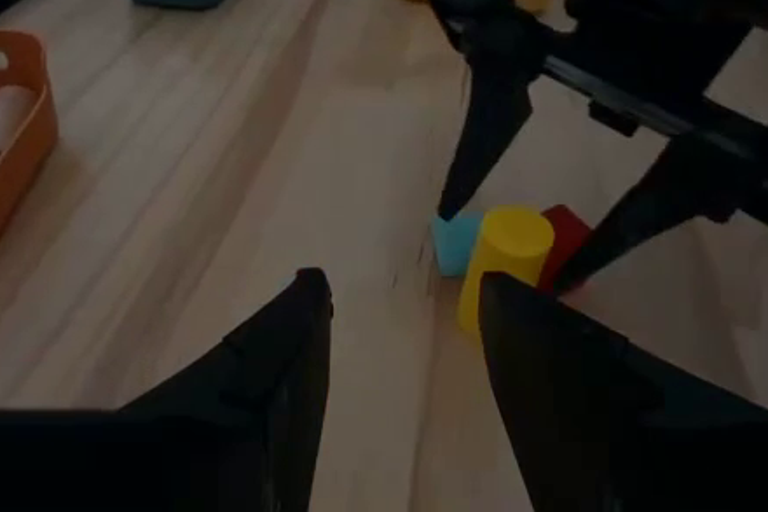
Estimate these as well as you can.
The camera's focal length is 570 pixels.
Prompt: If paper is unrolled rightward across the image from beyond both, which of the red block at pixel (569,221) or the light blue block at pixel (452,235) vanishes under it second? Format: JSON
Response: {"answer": "the red block"}

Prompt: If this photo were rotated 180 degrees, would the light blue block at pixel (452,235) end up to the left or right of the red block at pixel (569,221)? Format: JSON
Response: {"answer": "right"}

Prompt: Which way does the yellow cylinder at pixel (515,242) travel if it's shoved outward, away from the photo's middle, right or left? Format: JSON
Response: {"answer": "right"}

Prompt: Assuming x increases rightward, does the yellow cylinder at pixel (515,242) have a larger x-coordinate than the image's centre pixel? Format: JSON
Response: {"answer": "yes"}

